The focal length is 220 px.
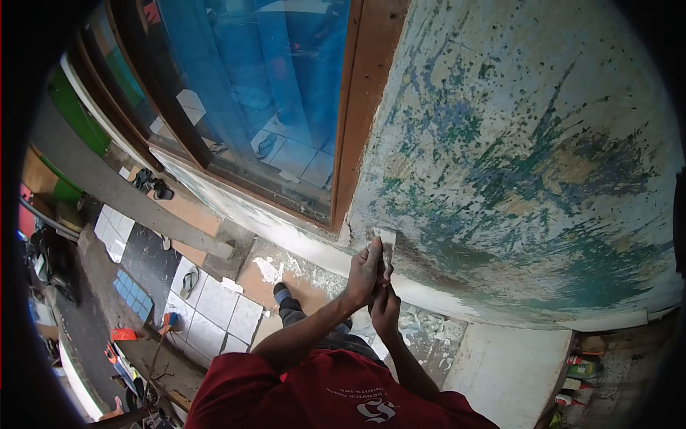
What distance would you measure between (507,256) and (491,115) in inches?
9.77

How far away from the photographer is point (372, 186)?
0.270 metres

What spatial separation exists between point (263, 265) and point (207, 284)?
19.10 inches

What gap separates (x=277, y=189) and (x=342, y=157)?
378 mm

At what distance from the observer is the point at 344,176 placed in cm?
31.0

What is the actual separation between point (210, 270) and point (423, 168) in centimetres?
163.9

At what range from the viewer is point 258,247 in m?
1.405

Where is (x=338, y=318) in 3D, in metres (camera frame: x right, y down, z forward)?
(-0.031, 0.172, 0.364)

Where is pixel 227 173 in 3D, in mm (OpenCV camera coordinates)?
(-400, -152, 592)

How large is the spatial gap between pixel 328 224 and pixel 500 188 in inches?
18.07

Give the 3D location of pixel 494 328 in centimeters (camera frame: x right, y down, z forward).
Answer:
(86.0, 65.9, 104.1)

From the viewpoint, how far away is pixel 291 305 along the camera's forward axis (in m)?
1.188

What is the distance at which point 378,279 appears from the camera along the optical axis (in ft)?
1.257

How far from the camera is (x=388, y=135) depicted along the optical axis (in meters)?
0.182

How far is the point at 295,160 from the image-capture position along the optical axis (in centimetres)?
168.1

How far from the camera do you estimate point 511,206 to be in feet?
0.605

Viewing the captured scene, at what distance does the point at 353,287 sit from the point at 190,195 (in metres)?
1.742

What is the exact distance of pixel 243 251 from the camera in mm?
1350
